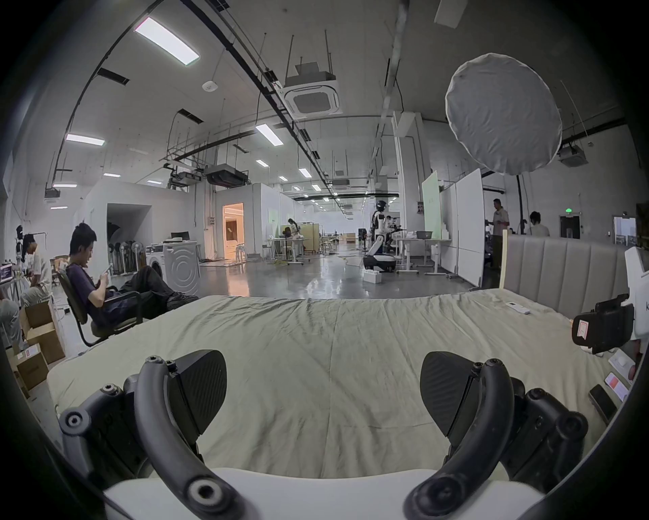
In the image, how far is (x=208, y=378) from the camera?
7.3cm

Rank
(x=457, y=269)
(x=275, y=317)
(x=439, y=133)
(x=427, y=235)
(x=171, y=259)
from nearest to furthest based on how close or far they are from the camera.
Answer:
(x=275, y=317) → (x=171, y=259) → (x=457, y=269) → (x=427, y=235) → (x=439, y=133)

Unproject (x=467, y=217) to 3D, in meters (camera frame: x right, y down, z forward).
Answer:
(2.335, -0.714, 2.533)

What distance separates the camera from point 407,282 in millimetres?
3143

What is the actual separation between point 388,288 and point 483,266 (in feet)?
4.912

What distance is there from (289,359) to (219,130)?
23.297ft

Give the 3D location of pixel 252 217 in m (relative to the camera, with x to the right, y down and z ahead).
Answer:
(-2.794, -1.690, 6.986)

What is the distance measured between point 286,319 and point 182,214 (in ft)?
25.706

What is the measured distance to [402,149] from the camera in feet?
17.340

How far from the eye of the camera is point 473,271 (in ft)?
7.942

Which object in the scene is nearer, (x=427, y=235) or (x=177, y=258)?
(x=177, y=258)

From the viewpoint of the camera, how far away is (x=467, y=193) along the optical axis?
2451mm

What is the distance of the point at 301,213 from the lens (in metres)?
7.870

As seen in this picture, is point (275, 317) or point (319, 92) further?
point (319, 92)

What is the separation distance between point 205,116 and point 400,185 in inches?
265.36

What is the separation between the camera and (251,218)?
275.79 inches

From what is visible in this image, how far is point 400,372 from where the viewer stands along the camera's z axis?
41.7 cm

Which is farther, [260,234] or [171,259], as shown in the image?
[260,234]

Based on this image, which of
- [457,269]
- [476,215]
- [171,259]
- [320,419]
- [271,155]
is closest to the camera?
[320,419]

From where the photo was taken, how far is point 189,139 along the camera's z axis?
491.5cm

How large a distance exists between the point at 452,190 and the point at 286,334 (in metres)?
3.856

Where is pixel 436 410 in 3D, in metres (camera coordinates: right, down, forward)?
(0.057, 0.077, 0.068)

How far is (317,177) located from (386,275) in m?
5.799
